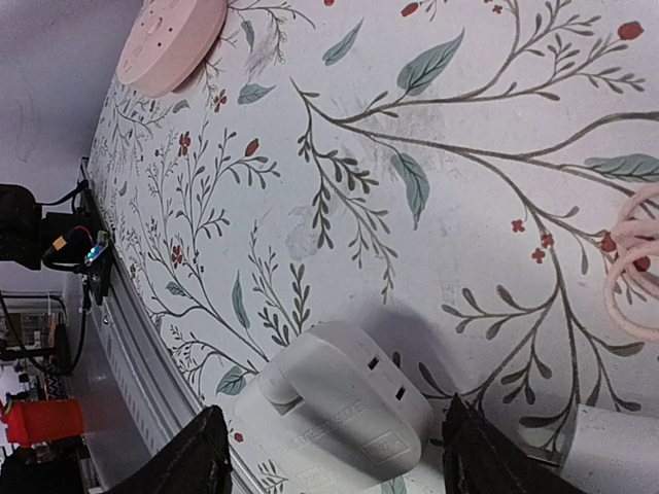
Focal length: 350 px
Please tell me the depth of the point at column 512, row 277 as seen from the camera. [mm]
92 mm.
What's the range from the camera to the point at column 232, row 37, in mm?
Somewhere near 195 mm.
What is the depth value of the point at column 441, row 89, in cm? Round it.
Maybe 11 cm.
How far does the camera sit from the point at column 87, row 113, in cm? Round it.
Depth: 45 cm.
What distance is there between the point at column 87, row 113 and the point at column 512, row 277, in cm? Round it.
Best guess: 62 cm.
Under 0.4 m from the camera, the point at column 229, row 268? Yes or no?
Yes.
